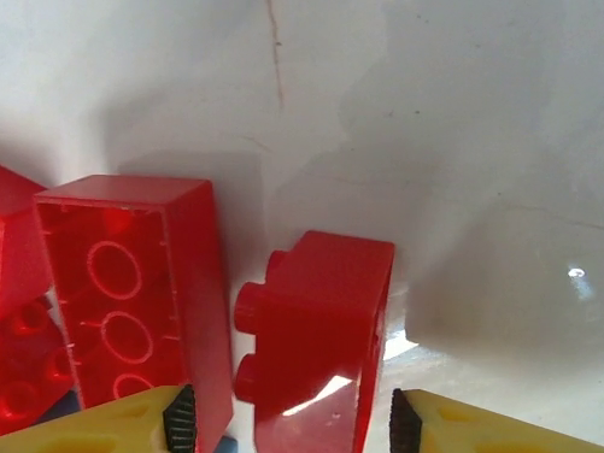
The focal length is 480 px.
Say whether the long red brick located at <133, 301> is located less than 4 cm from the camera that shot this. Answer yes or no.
No.

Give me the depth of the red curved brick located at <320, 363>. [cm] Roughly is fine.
8 cm.

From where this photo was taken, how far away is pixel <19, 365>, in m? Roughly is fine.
Roughly 0.12 m from the viewpoint.

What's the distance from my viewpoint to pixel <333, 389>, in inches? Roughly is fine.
Its depth is about 3 in.

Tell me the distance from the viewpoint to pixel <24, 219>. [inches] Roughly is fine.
4 in or so.

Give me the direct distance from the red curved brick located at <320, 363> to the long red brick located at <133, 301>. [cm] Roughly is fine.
Roughly 4 cm in a straight line.

